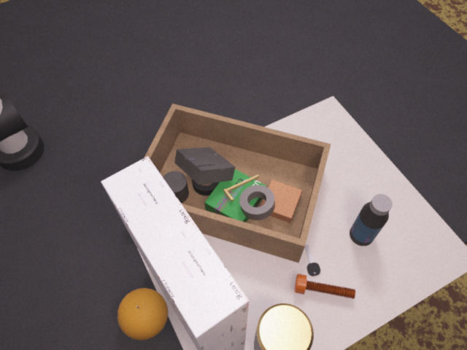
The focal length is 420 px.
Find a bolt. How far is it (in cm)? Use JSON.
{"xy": [321, 287], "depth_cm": 65.8}
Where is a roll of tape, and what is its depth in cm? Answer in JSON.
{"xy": [255, 194], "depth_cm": 71.8}
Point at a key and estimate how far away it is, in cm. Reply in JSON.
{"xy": [311, 265], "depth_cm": 69.6}
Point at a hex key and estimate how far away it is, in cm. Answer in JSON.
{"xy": [237, 186], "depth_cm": 73.8}
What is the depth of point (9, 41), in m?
0.988
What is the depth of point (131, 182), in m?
0.450
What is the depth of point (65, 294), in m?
0.680
